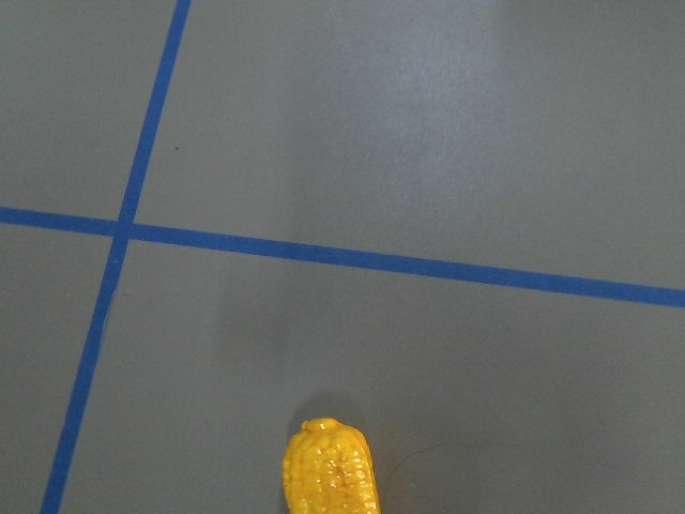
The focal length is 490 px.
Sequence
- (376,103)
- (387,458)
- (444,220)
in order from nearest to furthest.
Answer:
(387,458) → (444,220) → (376,103)

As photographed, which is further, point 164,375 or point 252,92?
point 252,92

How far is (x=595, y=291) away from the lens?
0.280 meters

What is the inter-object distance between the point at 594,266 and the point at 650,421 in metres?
0.087

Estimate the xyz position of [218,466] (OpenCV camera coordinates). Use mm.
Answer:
(-66, 113, 264)

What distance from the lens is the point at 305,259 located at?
0.953ft

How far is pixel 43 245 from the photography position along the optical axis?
0.299 metres

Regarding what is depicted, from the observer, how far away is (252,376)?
27.5 centimetres

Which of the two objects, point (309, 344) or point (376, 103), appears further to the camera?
point (376, 103)

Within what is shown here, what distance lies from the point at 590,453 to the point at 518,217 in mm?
133

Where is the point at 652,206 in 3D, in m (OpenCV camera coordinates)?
(0.182, -0.029, 0.290)

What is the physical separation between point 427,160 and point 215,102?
14.1 centimetres

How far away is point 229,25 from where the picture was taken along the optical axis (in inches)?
13.07

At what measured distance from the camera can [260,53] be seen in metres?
0.326

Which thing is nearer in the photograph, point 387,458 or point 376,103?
point 387,458

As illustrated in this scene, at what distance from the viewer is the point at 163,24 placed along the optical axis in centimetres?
33.5

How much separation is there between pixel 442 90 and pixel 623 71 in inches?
4.53

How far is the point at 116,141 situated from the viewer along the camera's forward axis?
314mm

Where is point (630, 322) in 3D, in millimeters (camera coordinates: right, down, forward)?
(161, 38, 275)

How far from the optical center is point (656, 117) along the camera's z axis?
0.996ft

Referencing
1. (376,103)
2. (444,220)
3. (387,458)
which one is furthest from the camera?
(376,103)

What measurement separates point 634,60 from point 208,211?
0.935 feet

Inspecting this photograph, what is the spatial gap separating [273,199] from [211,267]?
0.055 m
